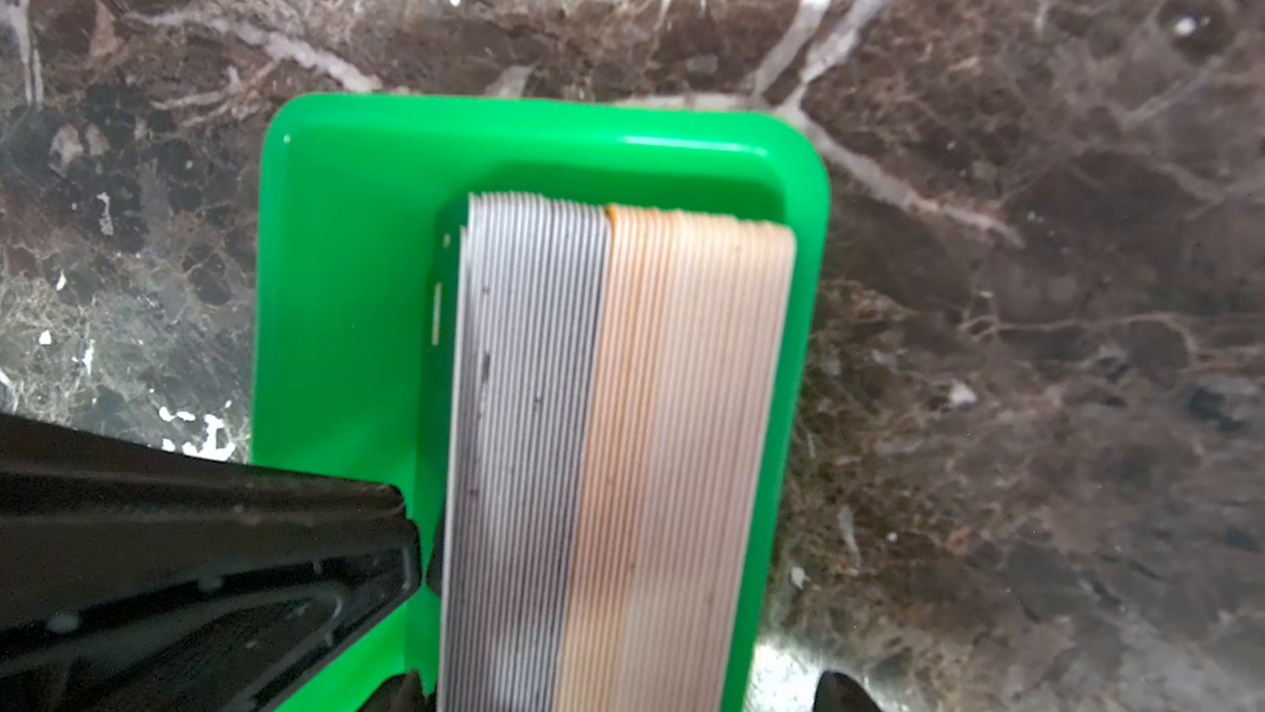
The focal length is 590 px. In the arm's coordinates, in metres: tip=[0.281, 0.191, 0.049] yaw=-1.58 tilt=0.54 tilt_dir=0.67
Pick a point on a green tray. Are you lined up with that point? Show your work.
Green tray: at (373, 165)
Spot straight below the gripper: (608, 708)
Error right in the image ≈ -0.047 m
Error up in the image ≈ 0.086 m
Image right, in the arm's axes = (cos(yaw), sin(yaw)) = (cos(-1.58), sin(-1.58)) = (-0.009, -1.000)
Image up, in the arm's axes = (-sin(yaw), cos(yaw)) = (1.000, -0.009)
Move = error right × image right + error up × image up = -0.047 × (-0.009, -1.000) + 0.086 × (1.000, -0.009) = (0.086, 0.046) m
Target = tip + move = (0.281, 0.191) + (0.086, 0.046) = (0.367, 0.237) m
Length of the move = √(0.086² + 0.046²) = 0.098 m
Lined up (within 0.02 m)? 0.098 ≥ 0.02, so no
